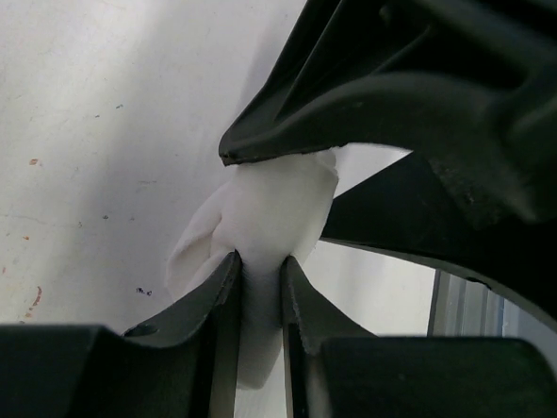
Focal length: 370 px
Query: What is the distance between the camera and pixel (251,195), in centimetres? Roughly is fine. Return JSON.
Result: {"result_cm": 14}
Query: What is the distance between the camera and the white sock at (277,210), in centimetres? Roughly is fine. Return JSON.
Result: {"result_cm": 14}
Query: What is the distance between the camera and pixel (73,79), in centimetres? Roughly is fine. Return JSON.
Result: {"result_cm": 15}
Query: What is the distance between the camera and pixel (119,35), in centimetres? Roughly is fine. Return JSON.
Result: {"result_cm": 16}
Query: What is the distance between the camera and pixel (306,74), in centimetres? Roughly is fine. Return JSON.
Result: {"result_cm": 11}
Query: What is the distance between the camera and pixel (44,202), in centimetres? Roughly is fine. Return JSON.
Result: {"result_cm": 13}
